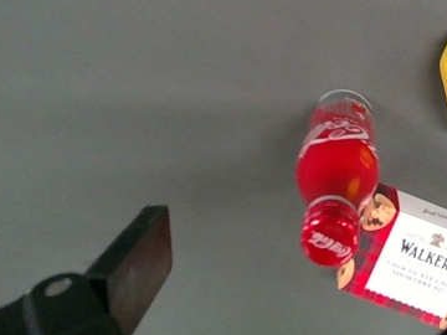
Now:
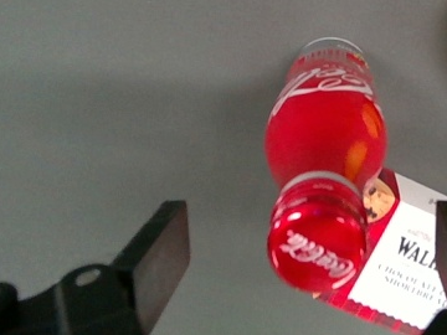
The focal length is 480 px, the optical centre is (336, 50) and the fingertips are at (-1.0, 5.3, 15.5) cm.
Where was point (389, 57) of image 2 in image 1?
[386, 101]
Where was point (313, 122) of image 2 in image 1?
[327, 162]
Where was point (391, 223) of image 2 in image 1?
[394, 229]
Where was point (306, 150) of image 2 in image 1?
[322, 181]
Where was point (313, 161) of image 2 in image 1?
[327, 189]
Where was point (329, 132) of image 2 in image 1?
[337, 168]
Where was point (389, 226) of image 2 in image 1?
[392, 231]
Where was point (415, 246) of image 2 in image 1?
[413, 246]
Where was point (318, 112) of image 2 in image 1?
[330, 155]
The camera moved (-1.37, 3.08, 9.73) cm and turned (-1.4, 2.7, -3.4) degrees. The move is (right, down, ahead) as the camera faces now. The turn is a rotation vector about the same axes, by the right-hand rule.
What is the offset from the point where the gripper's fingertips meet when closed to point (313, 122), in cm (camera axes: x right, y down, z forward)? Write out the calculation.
Same point in image 1: (327, 162)
Lens distortion: small
Without the rotation = (327, 162) rotated by (1.4, -2.7, 3.4) degrees = (298, 149)
Shift in y = 149 - 122 = 27 px
Pixels from centre = 149 - 50 = 99 px
Depth = (focal length * move down - pixels from centre * move ahead) / shift = (480 * 3.08 - 99 * 9.73) / 27 = (1478.4 - 963.27) / 27 = 515.13 / 27 = 19.1 cm
Right of the camera = (x - centre x) * depth / focal length = (313 - 336) * 19.1 / 480 = -0.9 cm
Down from the camera = (y - centre y) * depth / focal length = (122 - 50) * 19.1 / 480 = 2.9 cm
From the fingertips = (right, down, depth) - fingertips = (-0.9, 2.9, 19.1) - (-1.0, 5.3, 15.5) = (0.1, -2.4, 3.6) cm
If I closed now, would that point be between the fingertips? no
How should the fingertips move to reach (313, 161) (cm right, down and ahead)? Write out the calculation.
Same point in image 1: (327, 189)
Lens distortion: small
Without the rotation = (327, 189) rotated by (1.4, -2.7, 3.4) degrees = (297, 175)
Shift in x = 297 - 313 = -16 px
Pixels from centre = 297 - 336 = -39 px
Depth = (focal length * move right - pixels from centre * move ahead) / shift = (480 * (-1.37) - (-39) * 9.73) / (-16) = (-657.6 - (-379.47)) / (-16) = -278.13 / (-16) = 17.4 cm
Right of the camera = (x - centre x) * depth / focal length = (313 - 336) * 17.4 / 480 = -0.8 cm
Down from the camera = (y - centre y) * depth / focal length = (161 - 50) * 17.4 / 480 = 4.0 cm
From the fingertips = (right, down, depth) - fingertips = (-0.8, 4.0, 17.4) - (-1.0, 5.3, 15.5) = (0.2, -1.3, 1.9) cm
If I closed now, would that point be between the fingertips? no
